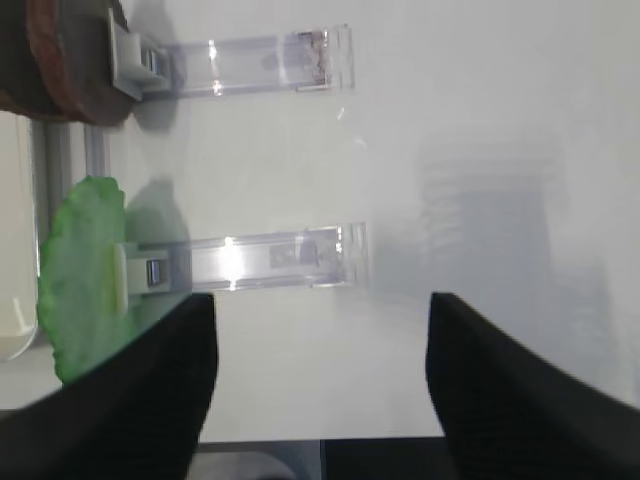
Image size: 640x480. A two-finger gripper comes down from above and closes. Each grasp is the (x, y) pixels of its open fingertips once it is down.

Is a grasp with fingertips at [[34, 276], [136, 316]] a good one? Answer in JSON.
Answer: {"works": true}

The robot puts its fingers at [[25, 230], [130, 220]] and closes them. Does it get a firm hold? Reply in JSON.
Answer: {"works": true}

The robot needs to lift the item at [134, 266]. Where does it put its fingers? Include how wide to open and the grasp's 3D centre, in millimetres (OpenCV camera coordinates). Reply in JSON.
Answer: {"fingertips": [[26, 246], [128, 232]], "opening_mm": 53, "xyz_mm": [-124, 8, 249]}

